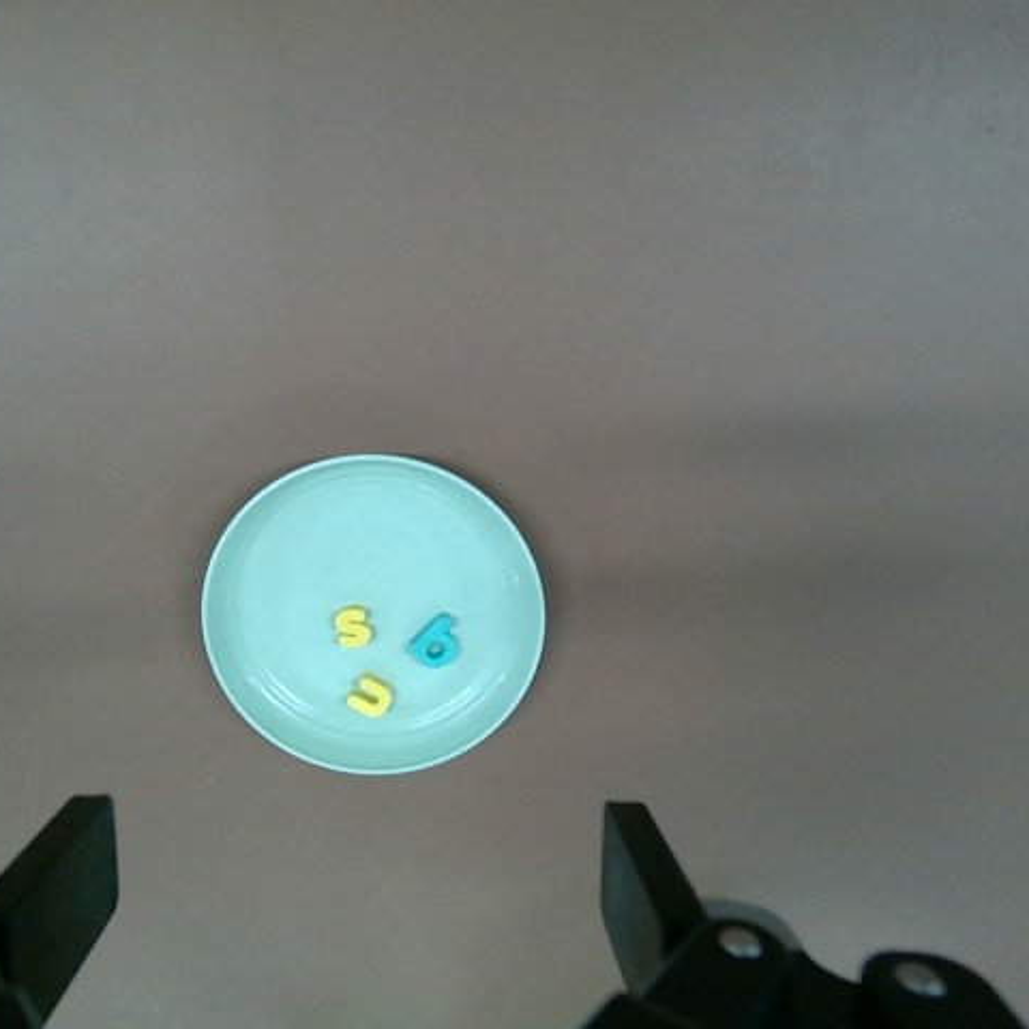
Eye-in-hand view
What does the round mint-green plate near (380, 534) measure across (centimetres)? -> roughly 20 centimetres
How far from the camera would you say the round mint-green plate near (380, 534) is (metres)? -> The depth is 0.48 metres.
